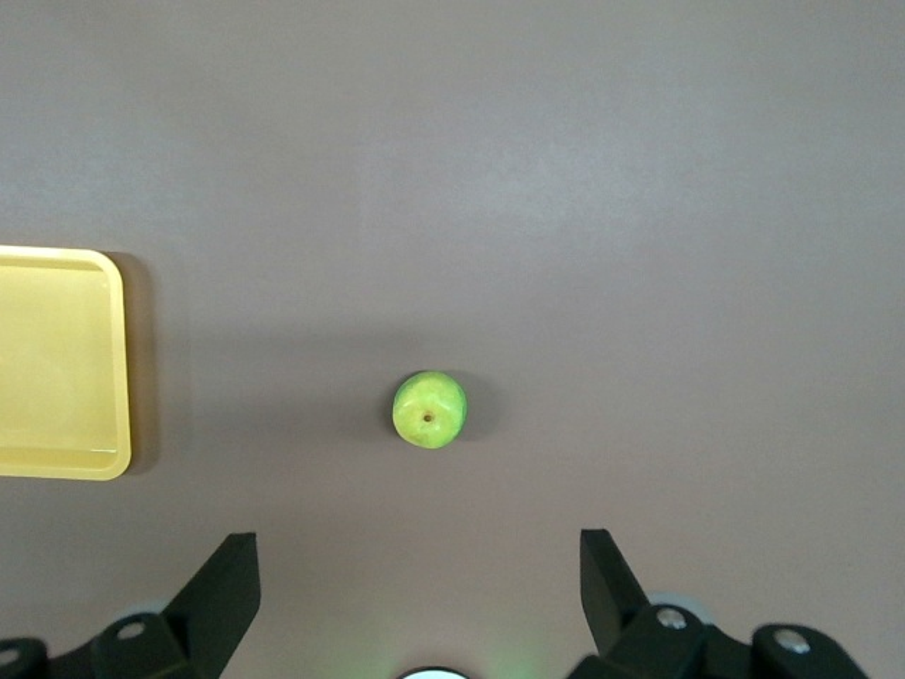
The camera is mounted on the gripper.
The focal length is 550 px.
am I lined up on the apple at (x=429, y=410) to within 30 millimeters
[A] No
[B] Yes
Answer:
[A]
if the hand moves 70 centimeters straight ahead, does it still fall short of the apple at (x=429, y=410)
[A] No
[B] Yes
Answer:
[A]
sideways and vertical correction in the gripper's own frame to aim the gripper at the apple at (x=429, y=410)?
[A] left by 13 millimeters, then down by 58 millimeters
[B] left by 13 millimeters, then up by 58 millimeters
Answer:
[A]
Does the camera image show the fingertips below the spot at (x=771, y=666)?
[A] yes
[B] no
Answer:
[B]
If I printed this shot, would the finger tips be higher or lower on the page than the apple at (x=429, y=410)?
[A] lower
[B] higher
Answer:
[A]
